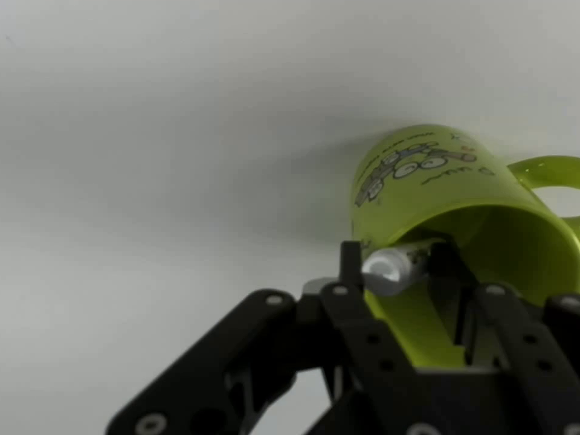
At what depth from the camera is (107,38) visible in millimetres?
223

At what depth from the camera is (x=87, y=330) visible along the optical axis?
317 millimetres

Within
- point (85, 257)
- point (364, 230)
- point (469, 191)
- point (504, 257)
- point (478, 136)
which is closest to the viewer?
point (469, 191)

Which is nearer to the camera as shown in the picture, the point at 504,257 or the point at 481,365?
the point at 481,365

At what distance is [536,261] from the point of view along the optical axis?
0.18m

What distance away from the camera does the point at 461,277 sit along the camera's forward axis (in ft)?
0.45

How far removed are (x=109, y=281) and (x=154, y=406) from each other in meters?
0.23

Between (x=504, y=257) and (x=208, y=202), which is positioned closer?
(x=504, y=257)

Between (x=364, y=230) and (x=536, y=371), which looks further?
(x=364, y=230)

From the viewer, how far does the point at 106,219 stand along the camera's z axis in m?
0.27

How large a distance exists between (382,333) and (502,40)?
17.8cm

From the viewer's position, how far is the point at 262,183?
0.834 ft

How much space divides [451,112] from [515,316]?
0.15 meters

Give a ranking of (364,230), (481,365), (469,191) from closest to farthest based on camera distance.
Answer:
1. (481,365)
2. (469,191)
3. (364,230)

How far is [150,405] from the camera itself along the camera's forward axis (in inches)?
3.37

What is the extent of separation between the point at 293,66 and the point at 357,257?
11.6cm

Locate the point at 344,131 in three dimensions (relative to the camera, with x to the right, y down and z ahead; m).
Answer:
(0.029, -0.046, 0.236)

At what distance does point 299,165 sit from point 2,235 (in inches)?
7.45

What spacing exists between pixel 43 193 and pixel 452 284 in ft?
0.77

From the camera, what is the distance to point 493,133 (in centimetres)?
23.0

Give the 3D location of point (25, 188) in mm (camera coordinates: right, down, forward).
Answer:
(-152, -17, 266)

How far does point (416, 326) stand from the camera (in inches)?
7.84

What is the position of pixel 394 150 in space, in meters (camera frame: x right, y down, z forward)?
(0.051, -0.032, 0.211)
